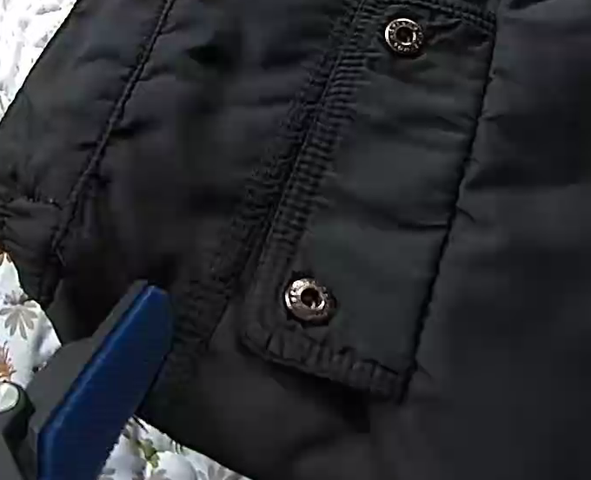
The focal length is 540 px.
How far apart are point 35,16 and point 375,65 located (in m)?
0.147

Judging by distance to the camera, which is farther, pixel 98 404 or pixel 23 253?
pixel 23 253

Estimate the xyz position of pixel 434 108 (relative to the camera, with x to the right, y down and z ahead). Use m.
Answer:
(0.038, -0.036, 0.138)

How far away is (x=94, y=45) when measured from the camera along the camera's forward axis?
0.134m

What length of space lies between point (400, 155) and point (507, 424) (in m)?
0.073

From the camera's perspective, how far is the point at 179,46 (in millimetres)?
136

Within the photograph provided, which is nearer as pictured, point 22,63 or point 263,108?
point 263,108

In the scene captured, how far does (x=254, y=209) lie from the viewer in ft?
0.423

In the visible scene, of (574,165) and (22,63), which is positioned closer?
(574,165)

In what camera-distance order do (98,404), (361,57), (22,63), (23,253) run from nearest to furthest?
1. (98,404)
2. (23,253)
3. (361,57)
4. (22,63)

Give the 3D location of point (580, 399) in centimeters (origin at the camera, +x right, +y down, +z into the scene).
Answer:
(6.8, 4.3, 11.5)

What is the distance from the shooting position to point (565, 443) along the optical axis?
0.112m

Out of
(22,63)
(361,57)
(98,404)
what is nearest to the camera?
(98,404)

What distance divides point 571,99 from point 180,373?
133 mm

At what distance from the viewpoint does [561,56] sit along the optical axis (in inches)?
5.69

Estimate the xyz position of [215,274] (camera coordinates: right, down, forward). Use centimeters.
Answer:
(-1.9, 0.8, 12.3)

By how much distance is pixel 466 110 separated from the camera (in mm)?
138

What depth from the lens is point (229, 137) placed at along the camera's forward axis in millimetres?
133

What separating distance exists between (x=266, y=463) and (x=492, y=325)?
0.062m

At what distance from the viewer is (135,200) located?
0.401 ft

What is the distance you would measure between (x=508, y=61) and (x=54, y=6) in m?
0.180

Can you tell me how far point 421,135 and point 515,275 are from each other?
4.5 cm

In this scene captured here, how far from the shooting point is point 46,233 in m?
0.115
